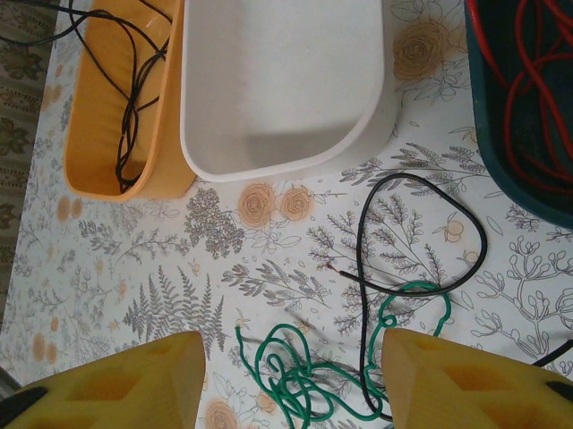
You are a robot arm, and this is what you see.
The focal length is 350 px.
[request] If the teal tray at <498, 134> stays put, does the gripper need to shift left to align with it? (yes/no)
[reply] No.
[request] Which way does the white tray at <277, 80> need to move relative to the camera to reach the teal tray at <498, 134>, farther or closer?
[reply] Closer.
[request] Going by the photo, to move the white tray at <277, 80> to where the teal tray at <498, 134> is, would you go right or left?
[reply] Right.
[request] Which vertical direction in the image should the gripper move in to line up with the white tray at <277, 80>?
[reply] Up.
